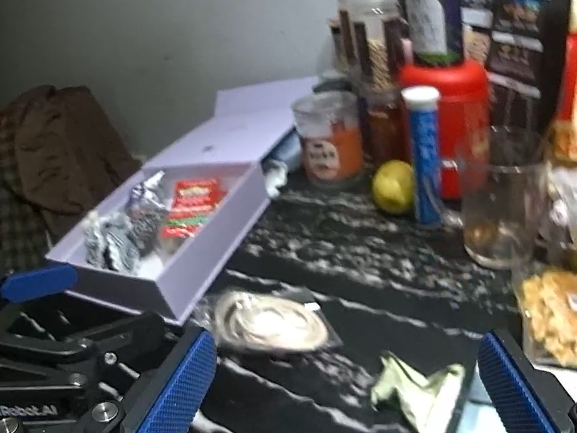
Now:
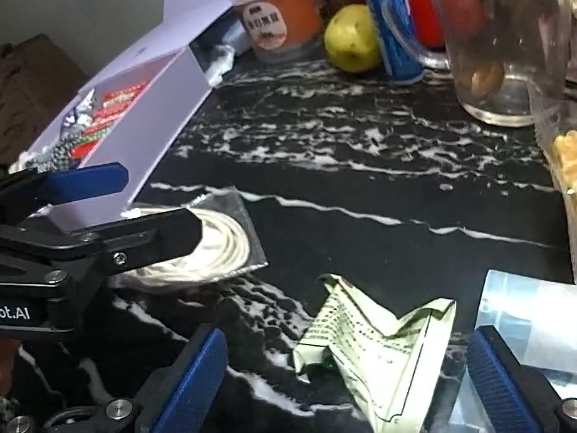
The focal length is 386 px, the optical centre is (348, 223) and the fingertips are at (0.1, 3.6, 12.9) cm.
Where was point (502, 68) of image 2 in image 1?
[497, 230]
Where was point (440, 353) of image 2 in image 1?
[454, 396]
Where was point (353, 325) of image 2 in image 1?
[401, 379]
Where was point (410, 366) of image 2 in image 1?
[436, 403]
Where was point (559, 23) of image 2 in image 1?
[537, 200]
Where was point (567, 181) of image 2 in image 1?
[526, 307]
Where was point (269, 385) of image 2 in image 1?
[344, 414]
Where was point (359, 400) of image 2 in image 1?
[412, 420]
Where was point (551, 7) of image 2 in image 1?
[533, 188]
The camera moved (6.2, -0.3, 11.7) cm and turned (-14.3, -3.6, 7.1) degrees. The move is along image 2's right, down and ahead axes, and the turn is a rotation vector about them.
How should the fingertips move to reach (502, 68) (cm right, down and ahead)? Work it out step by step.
In image 1: (497, 230)
Lens distortion: too large to triangulate
Depth ~ 18.8 cm
Right of the camera ~ 8.5 cm
Down from the camera ~ -8.5 cm
From the fingertips = (right, down, depth) - fingertips = (8.5, -8.5, 18.8) - (0.1, 3.6, 12.9) = (8.4, -12.1, 5.9) cm
If I closed now, would that point be between the fingertips? no
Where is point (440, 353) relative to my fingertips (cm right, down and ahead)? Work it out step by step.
In image 1: (454, 396)
Lens distortion: too large to triangulate
Depth ~ 12.4 cm
Right of the camera ~ 3.1 cm
Down from the camera ~ 4.4 cm
From the fingertips = (right, down, depth) - fingertips = (3.1, 4.4, 12.4) - (0.1, 3.6, 12.9) = (3.0, 0.8, -0.5) cm
If I closed now, would that point be between the fingertips? maybe
